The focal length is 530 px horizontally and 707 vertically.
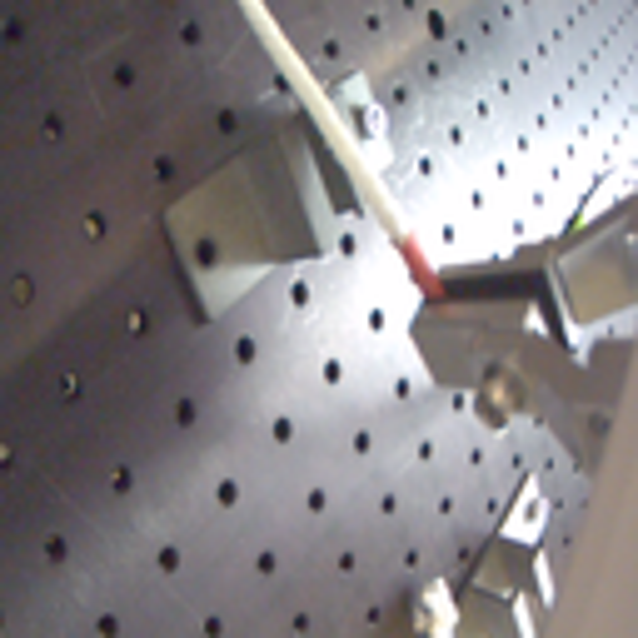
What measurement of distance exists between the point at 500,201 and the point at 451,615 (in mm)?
143

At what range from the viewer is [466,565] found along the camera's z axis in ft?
0.743

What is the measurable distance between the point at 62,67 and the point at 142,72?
24 millimetres

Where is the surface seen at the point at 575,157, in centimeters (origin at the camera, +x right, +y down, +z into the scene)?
(15.2, -7.5, 28.6)

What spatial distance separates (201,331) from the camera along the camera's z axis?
0.504ft

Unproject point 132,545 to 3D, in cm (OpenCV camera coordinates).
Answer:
(-5.6, 4.9, 14.1)

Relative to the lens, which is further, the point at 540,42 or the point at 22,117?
the point at 540,42

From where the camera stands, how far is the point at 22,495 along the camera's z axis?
123mm

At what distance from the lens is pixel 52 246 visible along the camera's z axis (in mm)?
128

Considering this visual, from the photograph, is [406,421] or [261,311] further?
[406,421]

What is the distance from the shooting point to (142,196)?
142 mm

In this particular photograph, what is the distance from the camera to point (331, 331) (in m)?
0.181

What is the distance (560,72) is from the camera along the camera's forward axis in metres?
0.277

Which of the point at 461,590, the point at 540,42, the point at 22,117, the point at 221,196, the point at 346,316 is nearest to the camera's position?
the point at 22,117

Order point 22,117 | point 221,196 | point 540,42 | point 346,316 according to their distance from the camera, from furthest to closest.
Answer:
point 540,42, point 346,316, point 221,196, point 22,117

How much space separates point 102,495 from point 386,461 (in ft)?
0.346

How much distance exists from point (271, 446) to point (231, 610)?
0.142ft

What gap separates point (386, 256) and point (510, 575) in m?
0.138

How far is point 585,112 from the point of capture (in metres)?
0.296

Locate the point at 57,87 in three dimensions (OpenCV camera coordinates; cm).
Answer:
(-7.4, -4.9, 12.7)

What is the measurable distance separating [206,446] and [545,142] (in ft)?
0.714

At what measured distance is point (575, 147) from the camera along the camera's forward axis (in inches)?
11.24

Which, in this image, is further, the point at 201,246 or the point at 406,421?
the point at 406,421
